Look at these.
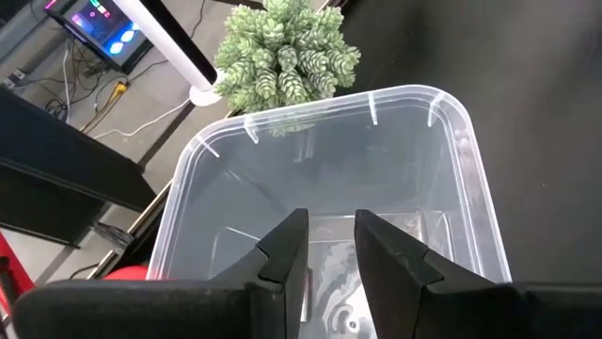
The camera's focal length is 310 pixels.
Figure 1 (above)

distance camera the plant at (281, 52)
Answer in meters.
around 0.28 meters

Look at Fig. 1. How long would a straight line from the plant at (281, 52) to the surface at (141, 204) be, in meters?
around 1.26 meters

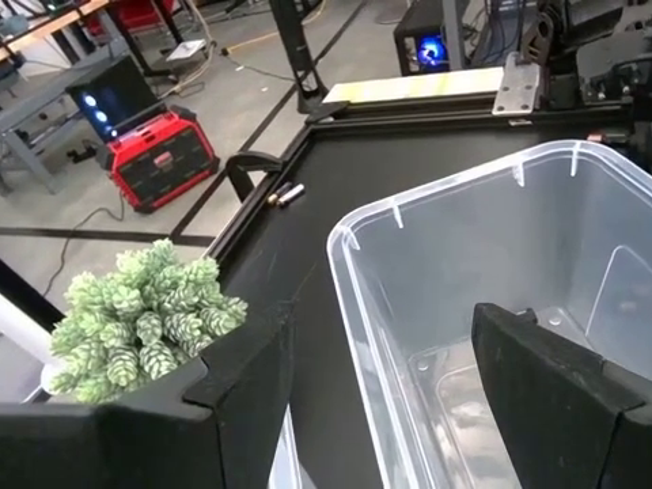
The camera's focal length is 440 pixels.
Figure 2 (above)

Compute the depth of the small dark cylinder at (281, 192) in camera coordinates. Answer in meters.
around 0.63 meters

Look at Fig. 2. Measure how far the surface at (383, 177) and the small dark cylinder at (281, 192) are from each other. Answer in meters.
around 0.15 meters

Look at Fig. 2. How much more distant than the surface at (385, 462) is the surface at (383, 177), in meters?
around 0.42 meters

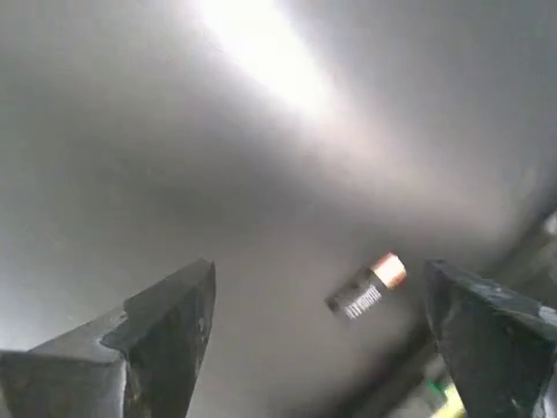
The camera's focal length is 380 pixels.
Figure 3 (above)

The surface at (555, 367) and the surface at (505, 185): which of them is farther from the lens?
the surface at (505, 185)

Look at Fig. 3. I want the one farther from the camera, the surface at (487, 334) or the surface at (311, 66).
the surface at (311, 66)

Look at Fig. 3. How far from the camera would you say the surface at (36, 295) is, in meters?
around 0.19 meters

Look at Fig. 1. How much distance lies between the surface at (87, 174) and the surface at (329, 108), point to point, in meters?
around 1.27 meters

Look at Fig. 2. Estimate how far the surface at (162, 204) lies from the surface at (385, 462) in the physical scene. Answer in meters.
around 2.48 meters

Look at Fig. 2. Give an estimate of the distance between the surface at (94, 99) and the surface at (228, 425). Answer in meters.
around 3.47 meters

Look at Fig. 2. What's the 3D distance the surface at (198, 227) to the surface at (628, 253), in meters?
around 2.07 meters

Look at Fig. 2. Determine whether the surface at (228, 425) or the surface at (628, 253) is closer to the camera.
the surface at (228, 425)

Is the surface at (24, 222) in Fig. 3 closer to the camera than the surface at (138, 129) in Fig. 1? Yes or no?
yes

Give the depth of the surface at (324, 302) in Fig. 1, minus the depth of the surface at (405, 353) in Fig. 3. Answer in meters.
0.08 meters

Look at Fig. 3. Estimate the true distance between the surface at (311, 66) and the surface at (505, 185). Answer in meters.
around 0.12 meters

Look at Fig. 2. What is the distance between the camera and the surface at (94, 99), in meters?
around 3.01 meters

